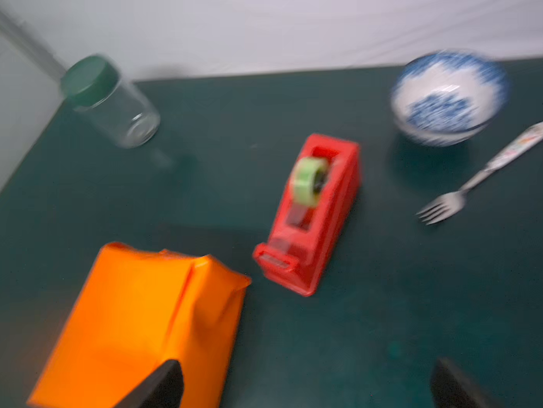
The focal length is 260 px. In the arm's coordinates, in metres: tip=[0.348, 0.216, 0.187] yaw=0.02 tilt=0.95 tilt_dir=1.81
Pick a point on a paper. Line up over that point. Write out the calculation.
Paper: pixel (132, 330)
Spot straight below the gripper: (355, 363)
Gap right in the image ≈ -0.179 m
Gap up in the image ≈ 0.025 m
Image right, in the arm's axes = (cos(yaw), sin(yaw)) = (cos(0.02), sin(0.02)) = (1.000, 0.020)
Image up, in the arm's axes = (-sin(yaw), cos(yaw)) = (-0.020, 1.000)
Move = gap right · image right + gap up · image up = -0.179 · (1.000, 0.020) + 0.025 · (-0.020, 1.000) = (-0.179, 0.021) m
New position = tip + move = (0.348, 0.216) + (-0.179, 0.021) = (0.169, 0.237) m
Length of the move = √((-0.179)² + 0.021²) = 0.180 m
Lined up before moving (within 0.02 m)? 0.180 ≥ 0.02, so no
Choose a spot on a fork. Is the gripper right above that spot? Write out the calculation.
Fork: pixel (486, 173)
Spot straight below the gripper: (355, 363)
Gap right in the image ≈ 0.162 m
Gap up in the image ≈ 0.178 m
Image right, in the arm's axes = (cos(yaw), sin(yaw)) = (cos(0.02), sin(0.02)) = (1.000, 0.020)
Image up, in the arm's axes = (-sin(yaw), cos(yaw)) = (-0.020, 1.000)
Move = gap right · image right + gap up · image up = 0.162 · (1.000, 0.020) + 0.178 · (-0.020, 1.000) = (0.158, 0.181) m
New position = tip + move = (0.348, 0.216) + (0.158, 0.181) = (0.506, 0.397) m
Length of the move = √(0.158² + 0.181²) = 0.240 m
Lined up (within 0.02 m)? 0.240 ≥ 0.02, so no
